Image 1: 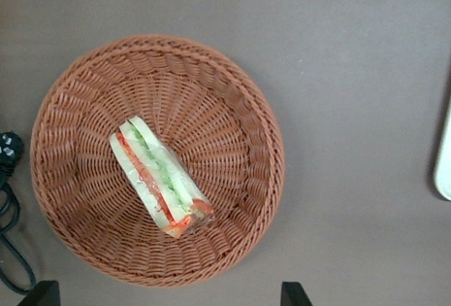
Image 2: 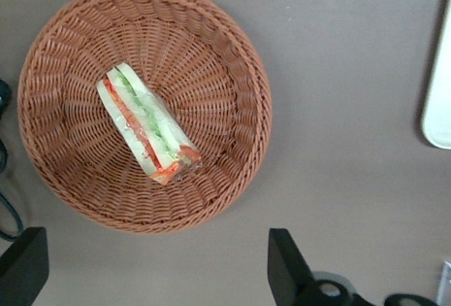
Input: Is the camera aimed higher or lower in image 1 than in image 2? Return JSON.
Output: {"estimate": "higher"}
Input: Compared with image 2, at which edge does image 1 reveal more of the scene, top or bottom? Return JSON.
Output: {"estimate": "top"}
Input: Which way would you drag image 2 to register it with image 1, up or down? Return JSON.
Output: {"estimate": "down"}
